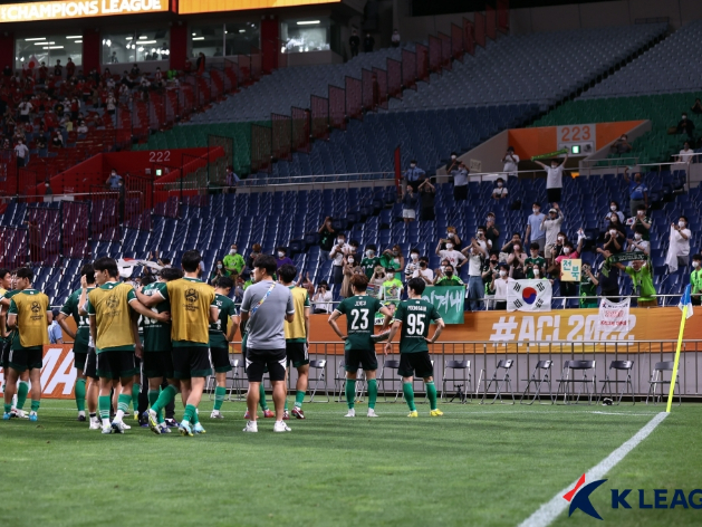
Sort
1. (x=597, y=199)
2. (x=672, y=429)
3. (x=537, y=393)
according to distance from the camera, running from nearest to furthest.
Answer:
(x=672, y=429), (x=537, y=393), (x=597, y=199)

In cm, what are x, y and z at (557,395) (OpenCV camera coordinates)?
(393, 252, 1982)

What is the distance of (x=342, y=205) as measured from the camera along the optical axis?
31.2m

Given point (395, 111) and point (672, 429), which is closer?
point (672, 429)

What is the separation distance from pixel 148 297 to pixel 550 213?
47.3 feet

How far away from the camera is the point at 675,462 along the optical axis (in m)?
8.91

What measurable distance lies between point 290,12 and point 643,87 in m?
17.0

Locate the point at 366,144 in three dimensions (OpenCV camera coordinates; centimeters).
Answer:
(55, -422, 3691)

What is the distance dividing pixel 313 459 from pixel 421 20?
41157 millimetres

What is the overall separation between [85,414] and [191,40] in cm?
3637

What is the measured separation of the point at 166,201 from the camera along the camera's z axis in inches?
1284

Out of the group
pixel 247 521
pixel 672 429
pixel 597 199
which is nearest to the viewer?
pixel 247 521

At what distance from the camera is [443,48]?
44792 mm

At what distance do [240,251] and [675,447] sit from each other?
66.0 feet

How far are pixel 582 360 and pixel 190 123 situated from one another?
26525mm

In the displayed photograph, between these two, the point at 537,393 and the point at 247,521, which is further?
the point at 537,393

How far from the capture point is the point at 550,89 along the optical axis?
39708 millimetres

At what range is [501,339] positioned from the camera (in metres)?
20.9

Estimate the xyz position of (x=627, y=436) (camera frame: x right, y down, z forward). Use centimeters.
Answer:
(304, 189, 1143)

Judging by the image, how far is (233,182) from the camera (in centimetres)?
3421

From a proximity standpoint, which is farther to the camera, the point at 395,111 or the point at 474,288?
the point at 395,111

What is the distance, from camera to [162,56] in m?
49.6

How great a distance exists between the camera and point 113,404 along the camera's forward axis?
14585mm
